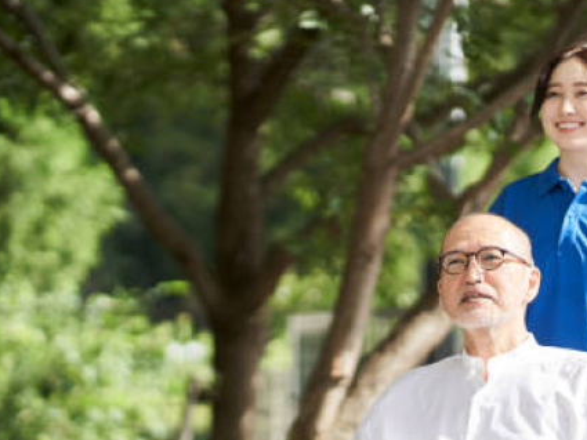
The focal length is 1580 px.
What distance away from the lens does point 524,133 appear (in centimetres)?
748

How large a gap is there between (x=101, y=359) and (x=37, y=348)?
2.16 feet

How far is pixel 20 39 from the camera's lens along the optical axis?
32.8 ft

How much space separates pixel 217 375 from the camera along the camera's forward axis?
11136mm

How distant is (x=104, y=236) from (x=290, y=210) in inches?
201

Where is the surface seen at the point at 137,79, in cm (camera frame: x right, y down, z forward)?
(-112, -101, 1146)

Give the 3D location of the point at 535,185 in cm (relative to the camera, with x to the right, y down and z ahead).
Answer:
(65, -9, 425)

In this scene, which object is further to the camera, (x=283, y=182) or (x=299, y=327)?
(x=299, y=327)

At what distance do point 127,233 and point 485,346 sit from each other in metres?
33.8

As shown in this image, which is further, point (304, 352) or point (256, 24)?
point (304, 352)

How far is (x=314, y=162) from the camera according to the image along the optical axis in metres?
11.0

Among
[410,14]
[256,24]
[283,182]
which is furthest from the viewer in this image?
[283,182]

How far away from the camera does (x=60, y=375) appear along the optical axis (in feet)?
44.2

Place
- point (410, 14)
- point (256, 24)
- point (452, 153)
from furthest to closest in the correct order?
point (256, 24) > point (452, 153) > point (410, 14)

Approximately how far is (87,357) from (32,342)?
58 centimetres

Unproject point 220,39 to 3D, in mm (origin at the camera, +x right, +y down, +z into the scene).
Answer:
(-520, -1290, 11360)

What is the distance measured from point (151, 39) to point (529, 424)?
789 cm

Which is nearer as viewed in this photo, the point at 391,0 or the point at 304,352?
the point at 391,0

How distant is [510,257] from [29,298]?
11139 millimetres

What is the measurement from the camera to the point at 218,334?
1095cm

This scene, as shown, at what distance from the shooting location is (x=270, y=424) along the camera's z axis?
45.6 feet

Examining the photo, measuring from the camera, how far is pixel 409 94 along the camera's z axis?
22.5 feet

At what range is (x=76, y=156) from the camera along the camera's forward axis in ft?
91.9
